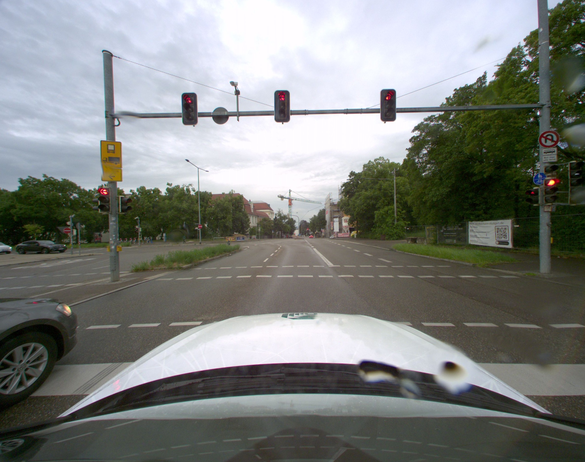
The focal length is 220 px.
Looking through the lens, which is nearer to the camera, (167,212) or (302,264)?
(302,264)

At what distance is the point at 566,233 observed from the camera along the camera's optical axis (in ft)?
36.6

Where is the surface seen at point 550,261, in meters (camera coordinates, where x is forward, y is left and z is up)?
(9.36, -10.85, -1.34)

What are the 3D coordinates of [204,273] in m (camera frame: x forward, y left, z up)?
(8.69, 3.64, -1.70)

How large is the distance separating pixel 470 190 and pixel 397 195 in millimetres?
21019

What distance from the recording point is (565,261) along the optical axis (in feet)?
30.7

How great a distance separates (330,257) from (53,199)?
54.3 metres

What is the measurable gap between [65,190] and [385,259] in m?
59.4

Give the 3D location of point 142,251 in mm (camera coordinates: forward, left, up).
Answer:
(23373, 16409, -2332)

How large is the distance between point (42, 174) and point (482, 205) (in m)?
66.4

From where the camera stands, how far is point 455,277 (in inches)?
286

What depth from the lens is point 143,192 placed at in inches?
1945

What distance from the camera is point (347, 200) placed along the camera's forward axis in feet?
156

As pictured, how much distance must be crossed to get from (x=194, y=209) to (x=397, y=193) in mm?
42160

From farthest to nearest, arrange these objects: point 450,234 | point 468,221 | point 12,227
point 12,227 > point 450,234 > point 468,221

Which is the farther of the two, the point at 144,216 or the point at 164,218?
the point at 144,216

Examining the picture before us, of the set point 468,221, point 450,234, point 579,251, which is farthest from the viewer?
point 450,234

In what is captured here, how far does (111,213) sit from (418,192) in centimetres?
6122

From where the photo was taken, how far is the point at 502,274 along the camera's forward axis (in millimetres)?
7829

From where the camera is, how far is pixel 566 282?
632cm

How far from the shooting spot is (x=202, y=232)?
5393 centimetres

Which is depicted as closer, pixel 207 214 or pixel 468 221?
pixel 468 221

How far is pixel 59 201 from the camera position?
40.8 metres
